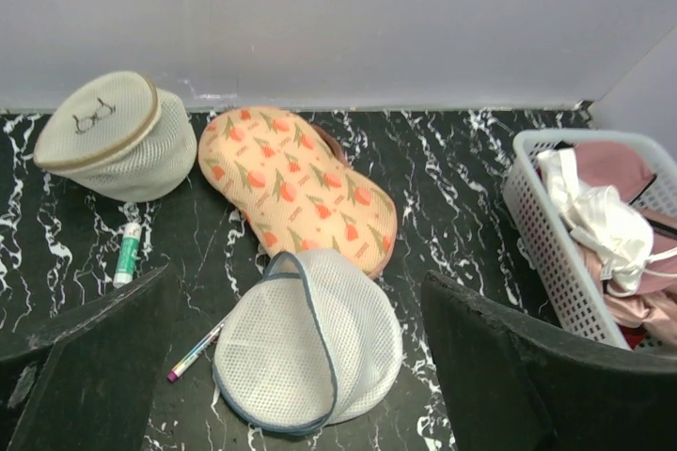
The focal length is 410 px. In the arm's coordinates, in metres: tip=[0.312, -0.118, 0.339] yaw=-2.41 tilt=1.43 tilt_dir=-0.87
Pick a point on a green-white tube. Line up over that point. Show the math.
Green-white tube: at (128, 254)
Where the gripper would land: (246, 407)
Error right in the picture ≈ -0.150 m
Error up in the picture ≈ 0.163 m
Picture right, in the arm's axes = (cos(yaw), sin(yaw)) = (cos(-2.41), sin(-2.41)) = (-0.744, -0.668)
Picture up, in the arm's axes = (-sin(yaw), cos(yaw)) = (0.668, -0.744)
Move = error right * picture right + error up * picture up = -0.150 * (-0.744, -0.668) + 0.163 * (0.668, -0.744) = (0.220, -0.021) m
Target = tip + move = (0.312, -0.118) + (0.220, -0.021) = (0.532, -0.139) m
Length of the move = sqrt(0.220^2 + (-0.021)^2) = 0.221 m
Lined up before the move (within 0.02 m)? 0.221 >= 0.02, so no
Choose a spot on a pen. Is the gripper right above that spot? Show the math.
Pen: at (194, 351)
Where the gripper would land: (246, 407)
Error right in the picture ≈ -0.060 m
Error up in the picture ≈ 0.057 m
Picture right, in the arm's axes = (cos(yaw), sin(yaw)) = (cos(-2.41), sin(-2.41)) = (-0.744, -0.668)
Picture up, in the arm's axes = (-sin(yaw), cos(yaw)) = (0.668, -0.744)
Move = error right * picture right + error up * picture up = -0.060 * (-0.744, -0.668) + 0.057 * (0.668, -0.744) = (0.083, -0.002) m
Target = tip + move = (0.312, -0.118) + (0.083, -0.002) = (0.395, -0.120) m
Length of the move = sqrt(0.083^2 + (-0.002)^2) = 0.083 m
Lined up (within 0.02 m)? 0.083 >= 0.02, so no
